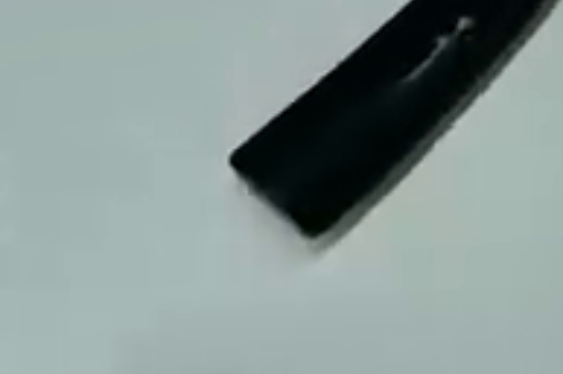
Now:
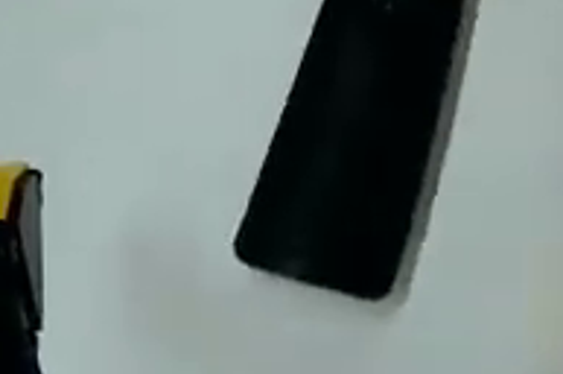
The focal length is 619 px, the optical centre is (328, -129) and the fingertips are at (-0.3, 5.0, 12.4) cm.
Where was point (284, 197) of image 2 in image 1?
[294, 141]
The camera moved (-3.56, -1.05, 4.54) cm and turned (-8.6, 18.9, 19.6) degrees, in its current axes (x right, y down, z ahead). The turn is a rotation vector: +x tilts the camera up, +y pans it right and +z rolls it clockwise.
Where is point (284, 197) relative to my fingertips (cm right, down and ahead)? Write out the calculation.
Same point in image 1: (294, 141)
Lens distortion: too large to triangulate
Depth ~ 13.2 cm
Right of the camera ~ -1.0 cm
Down from the camera ~ 7.7 cm
From the fingertips = (right, down, depth) - fingertips = (-1.0, 7.7, 13.2) - (-0.3, 5.0, 12.4) = (-0.7, 2.7, 0.8) cm
Is that point where the fingertips would close? no
